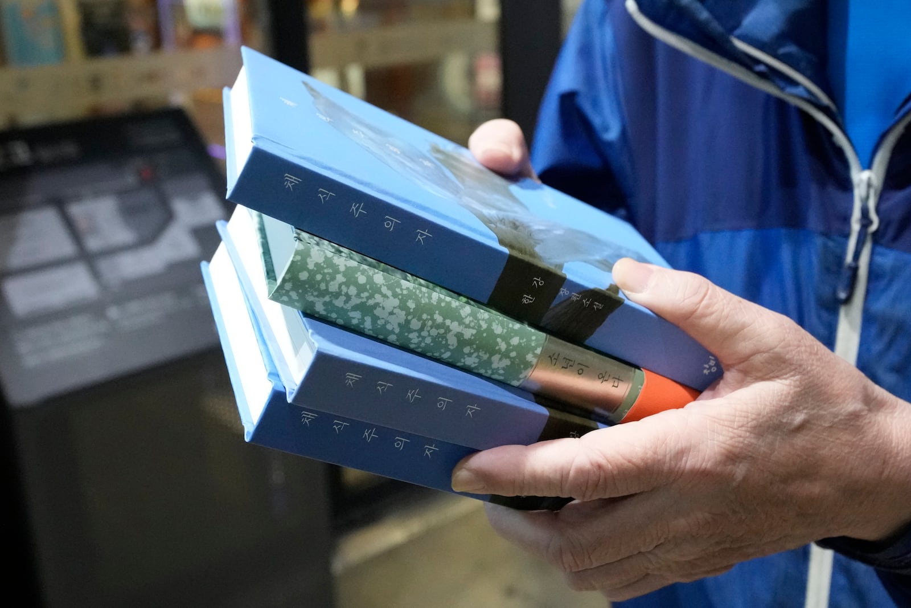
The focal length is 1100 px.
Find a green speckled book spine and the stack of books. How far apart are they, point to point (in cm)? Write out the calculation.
Green speckled book spine: at (441, 323), depth ≈ 37.7 cm
Stack of books: at (418, 293), depth ≈ 37.3 cm
Offset across the image ≈ 1.3 cm
Depth offset = 37.7 - 37.3 = 0.4 cm
Total distance = √(offset across the image² + depth offset²) = √(1.3² + 0.4²) = 1.4 cm
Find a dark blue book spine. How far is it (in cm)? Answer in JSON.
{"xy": [373, 451], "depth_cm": 39.6}
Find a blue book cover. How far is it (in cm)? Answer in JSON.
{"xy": [443, 216], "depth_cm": 37.1}
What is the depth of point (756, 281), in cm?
52.1
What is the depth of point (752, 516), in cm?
44.0
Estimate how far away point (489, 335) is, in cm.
38.3
